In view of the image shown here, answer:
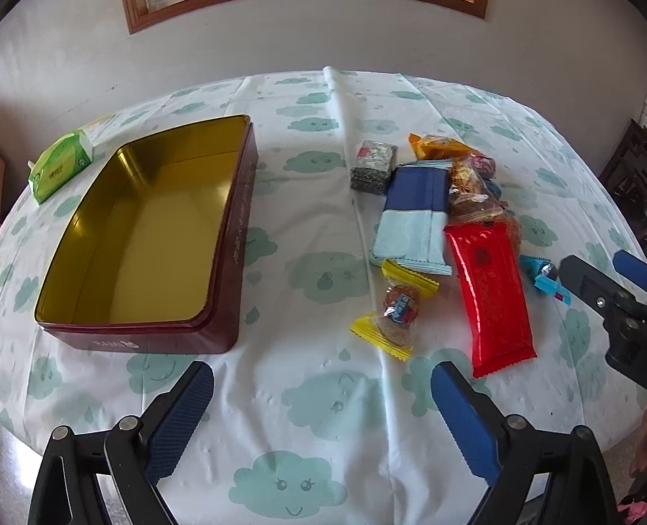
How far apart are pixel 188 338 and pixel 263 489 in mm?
100

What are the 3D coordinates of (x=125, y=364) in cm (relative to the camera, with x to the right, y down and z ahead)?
(-14.9, 7.3, 16.0)

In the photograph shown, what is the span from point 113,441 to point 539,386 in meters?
0.25

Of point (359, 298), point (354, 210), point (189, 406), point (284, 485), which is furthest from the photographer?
point (354, 210)

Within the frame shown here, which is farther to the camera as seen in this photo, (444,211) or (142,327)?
(444,211)

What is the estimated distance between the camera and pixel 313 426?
0.473 feet

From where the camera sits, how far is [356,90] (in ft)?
1.38

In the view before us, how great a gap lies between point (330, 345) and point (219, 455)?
10.2cm

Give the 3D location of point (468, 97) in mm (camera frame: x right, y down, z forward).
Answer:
(305, -360, 460)

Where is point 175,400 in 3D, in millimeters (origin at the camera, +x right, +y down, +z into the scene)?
(-50, 45, 75)

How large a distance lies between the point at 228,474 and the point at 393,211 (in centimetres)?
22.2

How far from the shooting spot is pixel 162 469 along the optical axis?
0.181ft

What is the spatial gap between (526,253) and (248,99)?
1.494 feet

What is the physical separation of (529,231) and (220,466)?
343mm

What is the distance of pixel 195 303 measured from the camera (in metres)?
0.19

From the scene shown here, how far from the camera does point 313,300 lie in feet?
0.63

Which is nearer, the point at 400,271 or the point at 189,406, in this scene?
the point at 189,406

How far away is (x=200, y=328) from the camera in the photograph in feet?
0.44

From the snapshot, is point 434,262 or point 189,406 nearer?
point 189,406

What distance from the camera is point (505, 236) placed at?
0.19 metres

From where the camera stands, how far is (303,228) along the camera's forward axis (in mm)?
232

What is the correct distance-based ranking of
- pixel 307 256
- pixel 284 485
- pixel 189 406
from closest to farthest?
1. pixel 189 406
2. pixel 284 485
3. pixel 307 256

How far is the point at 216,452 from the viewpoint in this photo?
131mm
